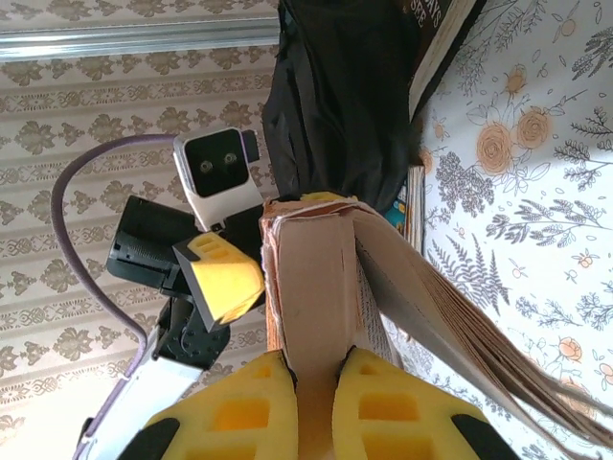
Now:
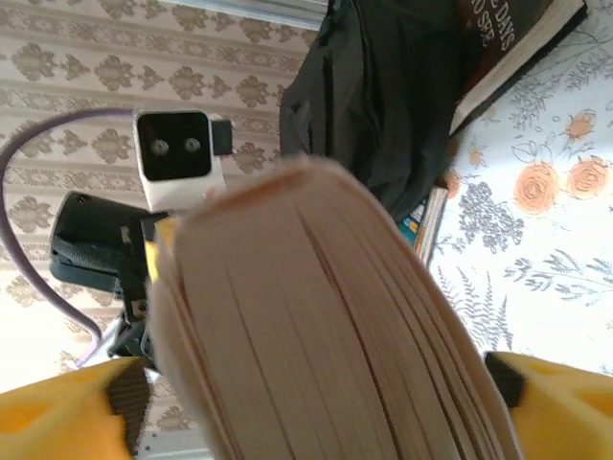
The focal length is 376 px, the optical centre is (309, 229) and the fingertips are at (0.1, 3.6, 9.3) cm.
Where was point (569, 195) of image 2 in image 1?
[521, 146]
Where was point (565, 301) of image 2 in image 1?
[541, 246]
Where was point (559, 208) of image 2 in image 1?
[517, 160]
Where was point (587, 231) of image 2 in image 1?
[543, 176]
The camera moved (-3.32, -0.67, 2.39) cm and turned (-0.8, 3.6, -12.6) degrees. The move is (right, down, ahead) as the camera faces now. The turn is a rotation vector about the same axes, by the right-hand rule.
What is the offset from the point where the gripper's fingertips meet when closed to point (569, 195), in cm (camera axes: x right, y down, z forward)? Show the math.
In image 1: (521, 146)
Lens distortion: small
Without the rotation = (521, 146) rotated by (0.8, -3.6, 12.6) degrees = (504, 188)
Shift in x = 504 - 569 = -65 px
Pixels from centre = 504 - 309 = 195 px
Depth = (focal length * move right - pixels from centre * move ahead) / shift = (376 * (-3.32) - 195 * 2.39) / (-65) = (-1248.32 - 466.05) / (-65) = -1714.37 / (-65) = 26.4 cm
Right of the camera: about 18.5 cm
Down from the camera: about -2.5 cm
From the fingertips = (right, down, depth) - fingertips = (18.5, -2.5, 26.4) - (0.1, 3.6, 9.3) = (18.4, -6.1, 17.1) cm
Between the fingers? no
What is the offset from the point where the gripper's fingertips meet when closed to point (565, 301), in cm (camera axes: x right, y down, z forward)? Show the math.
In image 1: (541, 246)
Lens distortion: small
Without the rotation = (541, 246) rotated by (0.8, -3.6, 12.6) degrees = (501, 286)
Shift in x = 501 - 565 = -64 px
Pixels from centre = 501 - 309 = 192 px
Depth = (focal length * move right - pixels from centre * move ahead) / shift = (376 * (-3.32) - 192 * 2.39) / (-64) = (-1248.32 - 458.88) / (-64) = -1707.2 / (-64) = 26.7 cm
Right of the camera: about 18.5 cm
Down from the camera: about 5.2 cm
From the fingertips = (right, down, depth) - fingertips = (18.5, 5.2, 26.7) - (0.1, 3.6, 9.3) = (18.4, 1.6, 17.4) cm
Between the fingers? no
